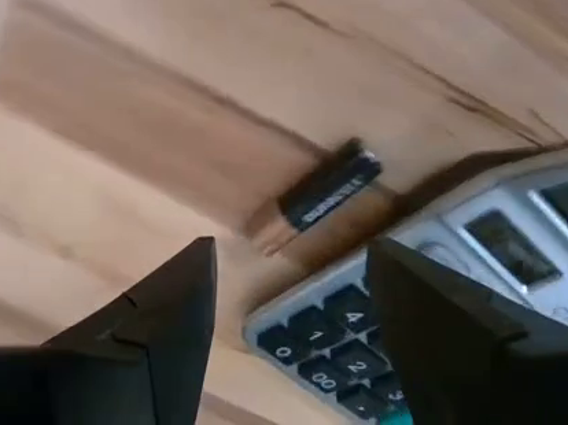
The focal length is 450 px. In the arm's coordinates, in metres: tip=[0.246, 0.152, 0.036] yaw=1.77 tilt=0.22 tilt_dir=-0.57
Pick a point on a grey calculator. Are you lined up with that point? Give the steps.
Grey calculator: pixel (560, 228)
Where the gripper would land: (308, 188)
Gap right in the image ≈ 0.064 m
Gap up in the image ≈ 0.004 m
Image right, in the arm's axes = (cos(yaw), sin(yaw)) = (cos(1.77), sin(1.77)) = (-0.198, 0.980)
Image up, in the arm's axes = (-sin(yaw), cos(yaw)) = (-0.980, -0.198)
Move = gap right × image right + gap up × image up = 0.064 × (-0.198, 0.980) + 0.004 × (-0.980, -0.198) = (-0.017, 0.062) m
Target = tip + move = (0.246, 0.152) + (-0.017, 0.062) = (0.229, 0.214) m
Distance to move = √((-0.017)² + 0.062²) = 0.064 m
Lined up (within 0.02 m)? 0.064 ≥ 0.02, so no
